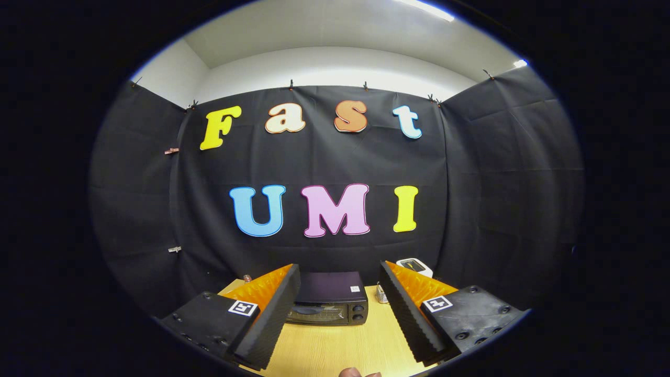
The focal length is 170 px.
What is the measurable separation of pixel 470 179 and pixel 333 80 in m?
1.264

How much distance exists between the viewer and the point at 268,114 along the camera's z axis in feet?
3.002

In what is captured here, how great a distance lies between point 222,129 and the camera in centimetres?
86.5

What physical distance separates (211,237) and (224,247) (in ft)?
0.378

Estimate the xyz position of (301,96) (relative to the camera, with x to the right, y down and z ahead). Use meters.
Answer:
(-0.260, -0.767, 0.952)

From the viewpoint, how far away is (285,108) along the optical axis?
935 millimetres

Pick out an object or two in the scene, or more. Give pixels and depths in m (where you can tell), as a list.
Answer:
- wooden table (335, 348)
- black toaster oven (330, 301): 0.463 m

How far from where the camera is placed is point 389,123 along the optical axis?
1024 millimetres

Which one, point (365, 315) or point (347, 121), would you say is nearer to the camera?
point (365, 315)

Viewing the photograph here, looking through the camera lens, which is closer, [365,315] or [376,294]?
[365,315]

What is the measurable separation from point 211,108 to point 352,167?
1.189m

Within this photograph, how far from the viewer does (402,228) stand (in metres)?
0.992

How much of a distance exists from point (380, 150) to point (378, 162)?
0.094 metres

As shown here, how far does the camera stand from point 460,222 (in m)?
0.933

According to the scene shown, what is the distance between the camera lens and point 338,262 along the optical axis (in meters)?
0.928

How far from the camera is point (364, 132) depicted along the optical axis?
3.272 feet

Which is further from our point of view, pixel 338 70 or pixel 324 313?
pixel 338 70

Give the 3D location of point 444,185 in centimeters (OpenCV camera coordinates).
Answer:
(74.4, -8.0, 105.9)
